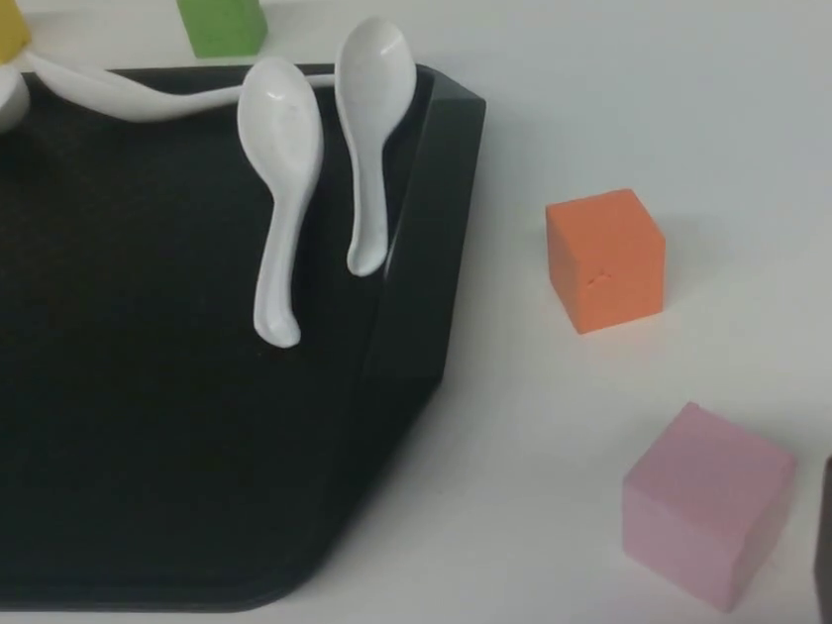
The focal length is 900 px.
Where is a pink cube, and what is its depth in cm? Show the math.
Location: (704, 501)
Edge pixels: (661, 574), (750, 432)
Apparent size = sqrt((750 - 661)^2 + (574 - 432)^2) = 168 px
Actual size: about 4.5 cm
Depth = focal length * actual size / apparent size = 900 * 4.5 / 168 = 24.1 cm
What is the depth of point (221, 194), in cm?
38.6
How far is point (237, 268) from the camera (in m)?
0.348
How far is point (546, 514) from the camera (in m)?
0.264
